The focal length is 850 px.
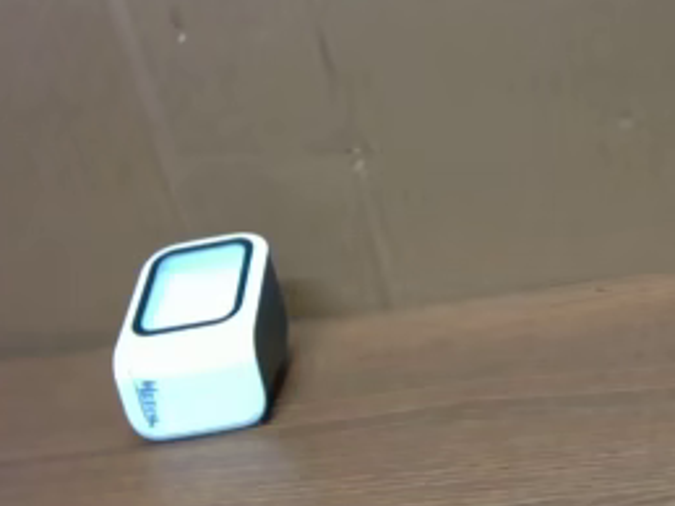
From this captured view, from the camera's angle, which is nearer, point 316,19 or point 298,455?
point 298,455

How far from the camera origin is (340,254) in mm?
656

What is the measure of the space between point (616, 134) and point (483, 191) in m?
0.102

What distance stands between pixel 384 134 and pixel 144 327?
20.8cm

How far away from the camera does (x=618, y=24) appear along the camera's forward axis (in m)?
0.537

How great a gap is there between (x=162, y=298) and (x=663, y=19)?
0.368 metres

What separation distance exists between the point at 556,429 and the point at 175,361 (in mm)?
231

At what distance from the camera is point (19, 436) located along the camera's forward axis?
2.011ft

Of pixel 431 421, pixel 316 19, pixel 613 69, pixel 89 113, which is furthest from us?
pixel 89 113

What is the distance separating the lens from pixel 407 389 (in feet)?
1.732

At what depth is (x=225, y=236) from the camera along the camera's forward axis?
61.0 centimetres

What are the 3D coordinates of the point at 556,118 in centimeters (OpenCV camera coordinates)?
(15.0, -9.2, 57.0)

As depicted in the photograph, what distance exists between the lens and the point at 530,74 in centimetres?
56.6

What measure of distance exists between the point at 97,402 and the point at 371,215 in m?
0.236

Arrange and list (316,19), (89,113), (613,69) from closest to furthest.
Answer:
(613,69), (316,19), (89,113)

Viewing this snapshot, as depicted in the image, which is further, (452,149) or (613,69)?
(452,149)

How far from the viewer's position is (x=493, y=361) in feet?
1.754

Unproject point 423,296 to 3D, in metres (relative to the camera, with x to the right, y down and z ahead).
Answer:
(0.067, 0.033, 0.649)

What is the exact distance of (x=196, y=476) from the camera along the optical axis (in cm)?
50.3

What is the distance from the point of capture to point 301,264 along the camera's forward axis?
667 millimetres

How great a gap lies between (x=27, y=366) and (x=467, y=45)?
440 millimetres

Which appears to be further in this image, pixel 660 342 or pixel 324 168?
pixel 324 168

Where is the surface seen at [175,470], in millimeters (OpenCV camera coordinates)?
(-92, 128, 513)
